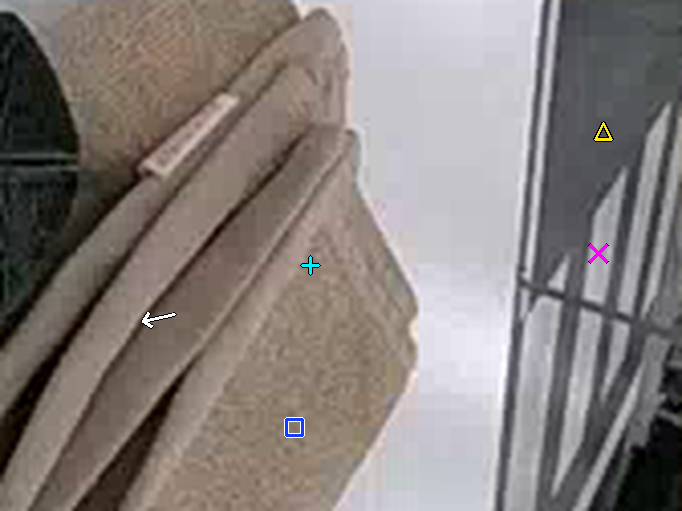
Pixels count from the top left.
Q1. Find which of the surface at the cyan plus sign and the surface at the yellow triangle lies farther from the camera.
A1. the surface at the yellow triangle

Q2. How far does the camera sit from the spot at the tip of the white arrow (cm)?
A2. about 21.1 centimeters

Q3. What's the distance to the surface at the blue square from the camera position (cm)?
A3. about 27.9 centimeters

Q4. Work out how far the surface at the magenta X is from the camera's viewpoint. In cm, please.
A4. about 493.5 centimeters

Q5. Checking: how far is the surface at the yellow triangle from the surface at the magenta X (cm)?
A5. about 88.1 centimeters

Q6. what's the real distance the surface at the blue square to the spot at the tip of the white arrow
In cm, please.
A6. about 8.4 centimeters

